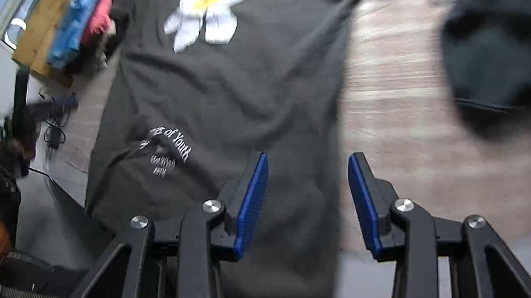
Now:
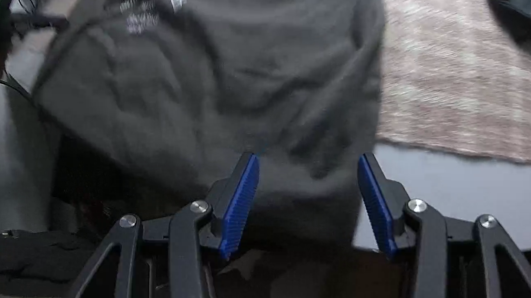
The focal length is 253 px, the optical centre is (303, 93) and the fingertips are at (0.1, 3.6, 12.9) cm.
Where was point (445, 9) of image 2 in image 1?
[403, 126]
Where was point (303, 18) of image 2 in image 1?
[279, 165]
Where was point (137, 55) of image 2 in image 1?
[168, 195]
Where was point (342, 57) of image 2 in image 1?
[311, 198]
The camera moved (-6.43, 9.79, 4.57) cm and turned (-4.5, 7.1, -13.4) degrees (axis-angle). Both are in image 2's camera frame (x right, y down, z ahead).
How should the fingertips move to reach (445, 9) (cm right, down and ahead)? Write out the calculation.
Match in image 1: (403, 126)
Lens distortion: too large to triangulate
Depth ≈ 17.8 cm
Right of the camera ≈ 11.7 cm
Down from the camera ≈ -7.0 cm
Offset = (right, down, depth) - fingertips = (11.7, -7.0, 17.8) - (0.1, 3.6, 12.9) = (11.6, -10.6, 4.9) cm
Between the fingers? no
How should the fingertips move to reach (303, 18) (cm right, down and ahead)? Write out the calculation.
Match in image 1: (279, 165)
Lens distortion: small
Without the rotation = (279, 165) rotated by (4.5, -7.1, 13.4) degrees = (234, 134)
Parallax in y = 134 - 18 = 116 px
Pixels from centre = 134 - 93 = 41 px
Depth = (focal length · move down - pixels from centre · move ahead) / parallax = (253 · 9.79 - 41 · 4.57) / 116 = (2476.87 - 187.37) / 116 = 2289.5 / 116 = 19.7 cm
Right of the camera ≈ -0.1 cm
Down from the camera ≈ -6.0 cm
Offset = (right, down, depth) - fingertips = (-0.1, -6.0, 19.7) - (0.1, 3.6, 12.9) = (-0.2, -9.6, 6.8) cm
Between the fingers? no
